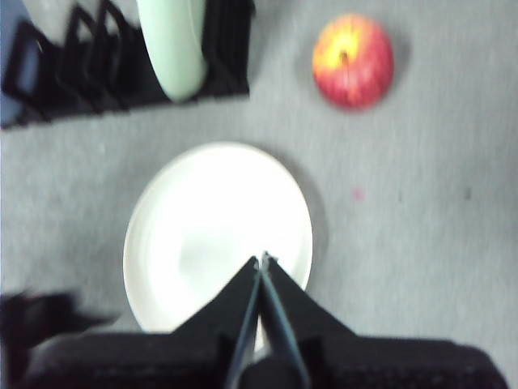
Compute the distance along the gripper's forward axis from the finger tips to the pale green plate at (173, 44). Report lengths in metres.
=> 0.216m.
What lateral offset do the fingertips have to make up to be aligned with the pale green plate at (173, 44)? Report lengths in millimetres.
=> Left 75mm.
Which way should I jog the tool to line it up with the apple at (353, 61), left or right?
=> Right.
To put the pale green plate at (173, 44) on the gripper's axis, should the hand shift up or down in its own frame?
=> Up.
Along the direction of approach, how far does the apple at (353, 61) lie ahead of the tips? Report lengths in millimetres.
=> 222mm.
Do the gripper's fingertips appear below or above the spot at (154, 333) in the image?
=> Above.
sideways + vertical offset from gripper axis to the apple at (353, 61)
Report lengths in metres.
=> Right 0.073m; up 0.064m.
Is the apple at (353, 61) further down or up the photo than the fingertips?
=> Up.
